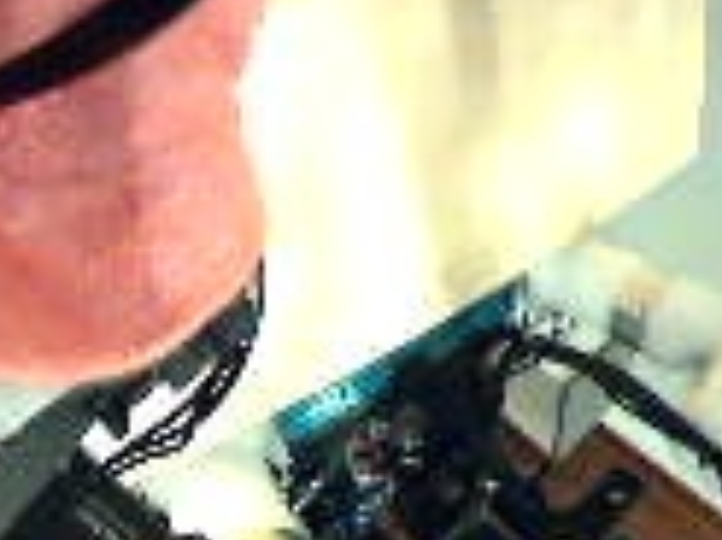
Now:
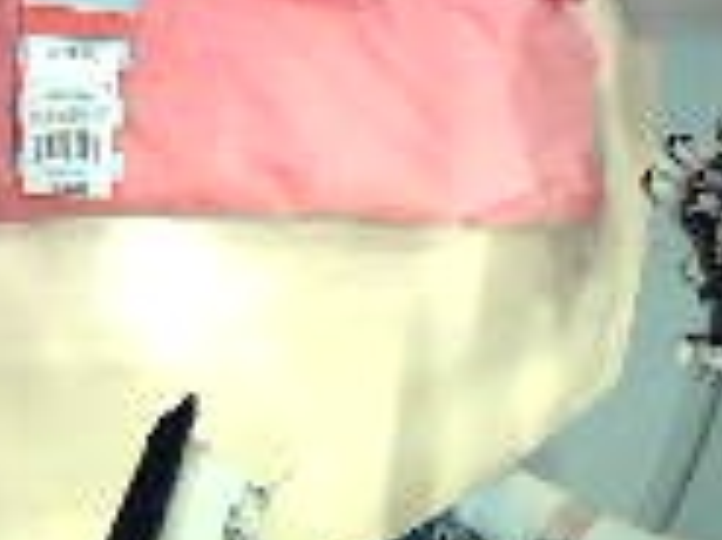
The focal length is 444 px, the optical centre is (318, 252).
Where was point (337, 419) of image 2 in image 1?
[383, 168]
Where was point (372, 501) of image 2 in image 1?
[437, 260]
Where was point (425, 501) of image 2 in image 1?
[487, 258]
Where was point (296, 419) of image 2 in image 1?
[340, 168]
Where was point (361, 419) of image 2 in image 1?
[408, 168]
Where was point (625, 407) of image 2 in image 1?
[708, 201]
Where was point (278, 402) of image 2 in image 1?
[318, 150]
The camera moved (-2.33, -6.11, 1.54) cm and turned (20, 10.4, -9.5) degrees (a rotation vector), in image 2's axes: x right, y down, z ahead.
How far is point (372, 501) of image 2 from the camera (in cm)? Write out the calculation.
Same point in image 1: (437, 260)
Lens distortion: too large to triangulate
Depth by eye ≈ 33.3 cm
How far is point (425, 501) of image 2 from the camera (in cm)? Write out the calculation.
Same point in image 1: (487, 258)
Lens distortion: too large to triangulate
Depth by eye ≈ 37.8 cm
